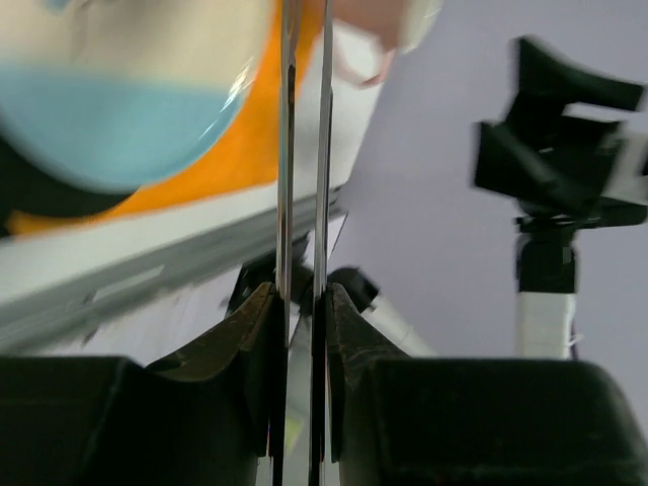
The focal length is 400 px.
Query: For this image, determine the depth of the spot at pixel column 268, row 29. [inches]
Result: 12.1 inches
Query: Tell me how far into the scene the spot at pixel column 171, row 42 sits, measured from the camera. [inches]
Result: 9.3 inches
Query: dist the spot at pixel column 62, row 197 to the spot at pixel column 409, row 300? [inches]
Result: 28.1 inches
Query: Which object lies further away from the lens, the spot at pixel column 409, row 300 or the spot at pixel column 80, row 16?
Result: the spot at pixel column 409, row 300
